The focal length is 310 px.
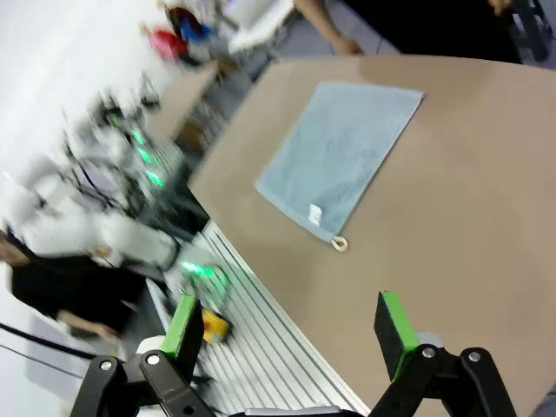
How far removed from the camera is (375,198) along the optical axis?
1.719 feet

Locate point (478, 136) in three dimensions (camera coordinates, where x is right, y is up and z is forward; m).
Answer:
(0.315, 0.122, 0.418)

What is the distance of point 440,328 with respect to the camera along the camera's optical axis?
0.36 metres

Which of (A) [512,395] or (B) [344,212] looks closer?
(A) [512,395]

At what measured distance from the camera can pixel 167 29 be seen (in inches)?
161.67

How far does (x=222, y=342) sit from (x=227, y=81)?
496.8 cm

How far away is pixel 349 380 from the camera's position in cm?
40.9

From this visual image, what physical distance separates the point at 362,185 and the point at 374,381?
0.33 metres

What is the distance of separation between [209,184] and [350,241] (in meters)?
0.64

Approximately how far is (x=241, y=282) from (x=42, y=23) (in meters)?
5.06

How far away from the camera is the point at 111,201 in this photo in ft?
7.57

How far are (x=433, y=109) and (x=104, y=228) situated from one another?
2.968 ft

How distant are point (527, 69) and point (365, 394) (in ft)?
1.92

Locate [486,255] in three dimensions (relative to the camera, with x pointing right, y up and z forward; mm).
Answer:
(273, -55, 349)

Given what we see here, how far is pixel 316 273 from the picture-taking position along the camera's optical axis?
548 millimetres

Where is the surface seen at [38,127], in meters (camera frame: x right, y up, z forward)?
(-3.740, 1.352, 3.775)

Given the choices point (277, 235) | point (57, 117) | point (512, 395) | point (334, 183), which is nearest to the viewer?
point (512, 395)

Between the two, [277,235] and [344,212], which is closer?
[344,212]

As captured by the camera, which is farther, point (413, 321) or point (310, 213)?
point (310, 213)

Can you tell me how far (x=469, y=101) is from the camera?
0.45 meters

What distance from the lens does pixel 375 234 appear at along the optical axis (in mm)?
495

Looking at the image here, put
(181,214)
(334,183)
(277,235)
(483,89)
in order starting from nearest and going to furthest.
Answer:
(483,89) → (334,183) → (277,235) → (181,214)

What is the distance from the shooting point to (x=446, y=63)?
0.52 metres
